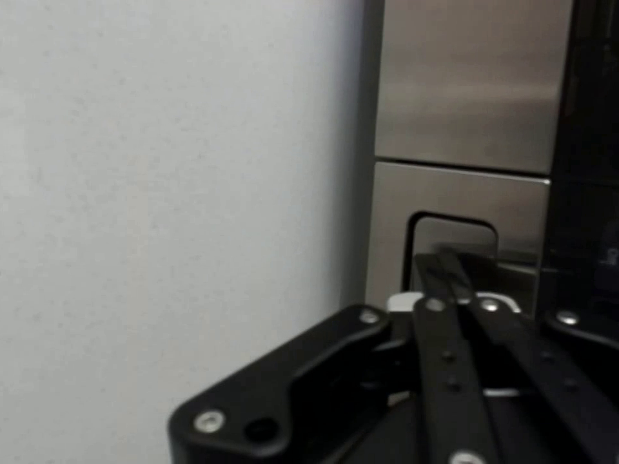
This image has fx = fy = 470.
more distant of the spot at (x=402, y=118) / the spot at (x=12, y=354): spot at (x=402, y=118)
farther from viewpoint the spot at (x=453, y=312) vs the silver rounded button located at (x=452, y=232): silver rounded button located at (x=452, y=232)
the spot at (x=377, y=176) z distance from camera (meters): 0.18
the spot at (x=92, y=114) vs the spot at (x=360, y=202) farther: spot at (x=360, y=202)
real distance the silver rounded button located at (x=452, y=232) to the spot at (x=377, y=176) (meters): 0.04
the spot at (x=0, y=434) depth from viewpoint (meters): 0.11
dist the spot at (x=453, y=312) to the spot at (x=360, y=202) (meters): 0.08
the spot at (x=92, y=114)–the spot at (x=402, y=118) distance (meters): 0.10
